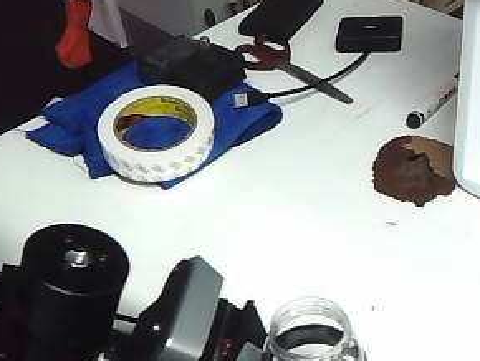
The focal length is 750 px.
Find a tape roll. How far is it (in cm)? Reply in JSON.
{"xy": [138, 164], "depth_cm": 70.8}
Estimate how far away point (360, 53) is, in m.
0.868
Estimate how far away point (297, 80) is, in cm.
84.7
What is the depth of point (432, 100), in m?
0.775
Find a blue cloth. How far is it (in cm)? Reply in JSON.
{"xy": [68, 133], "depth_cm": 79.9}
